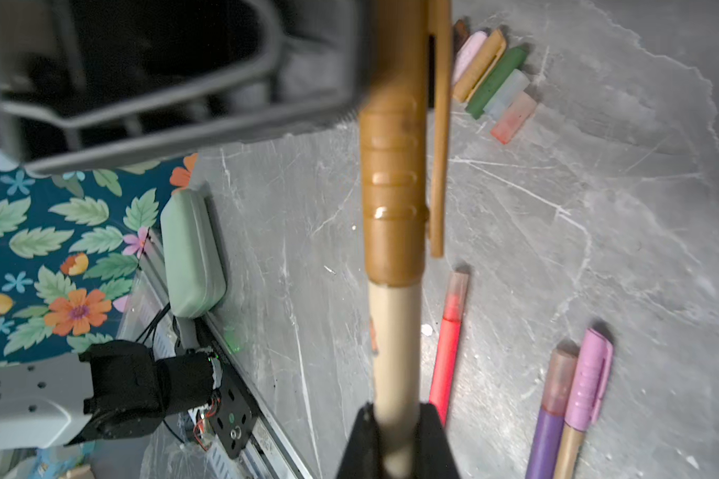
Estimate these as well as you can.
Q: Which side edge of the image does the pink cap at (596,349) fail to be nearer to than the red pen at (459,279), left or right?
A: left
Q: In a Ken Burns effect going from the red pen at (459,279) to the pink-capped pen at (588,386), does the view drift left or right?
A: right
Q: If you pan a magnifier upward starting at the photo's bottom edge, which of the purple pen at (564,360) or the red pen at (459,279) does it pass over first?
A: the purple pen
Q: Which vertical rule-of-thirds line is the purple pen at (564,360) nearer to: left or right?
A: right
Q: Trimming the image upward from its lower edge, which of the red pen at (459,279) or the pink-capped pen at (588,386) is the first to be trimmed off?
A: the pink-capped pen
